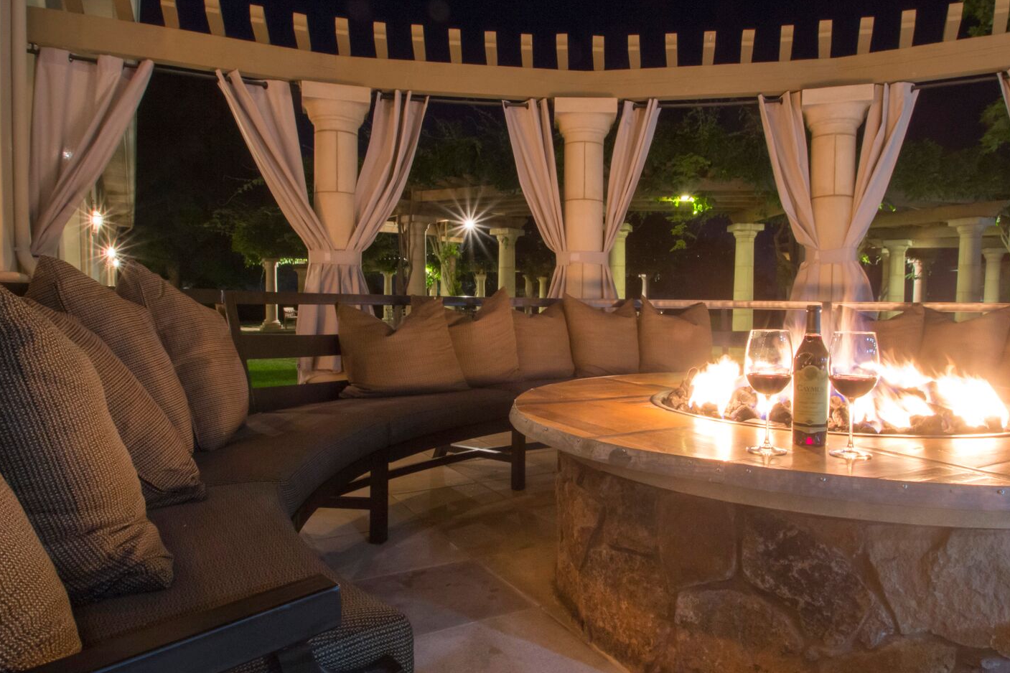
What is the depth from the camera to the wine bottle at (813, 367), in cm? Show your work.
Edge pixels: (812, 306), (810, 446)
Real span parallel to the image plane ≈ 31.6 cm
Span in the image = √((812 - 810)² + (446 - 306)²) = 140 px
Focal length ≈ 670 px
Depth = focal length × real span / span in the image = 670 × 31.6 / 140 = 151.2 cm
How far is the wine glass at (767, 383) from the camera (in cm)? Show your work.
Edge pixels: (768, 329), (768, 456)
Real span parallel to the image plane ≈ 28.4 cm
Span in the image = 456 - 329 = 127 px
Depth = focal length × real span / span in the image = 670 × 28.4 / 127 = 149.8 cm
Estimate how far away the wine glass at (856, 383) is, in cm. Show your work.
Edge pixels: (857, 330), (850, 459)
Real span parallel to the image plane ≈ 29.1 cm
Span in the image = √((857 - 850)² + (459 - 330)²) = 129 px
Depth = focal length × real span / span in the image = 670 × 29.1 / 129 = 151.1 cm
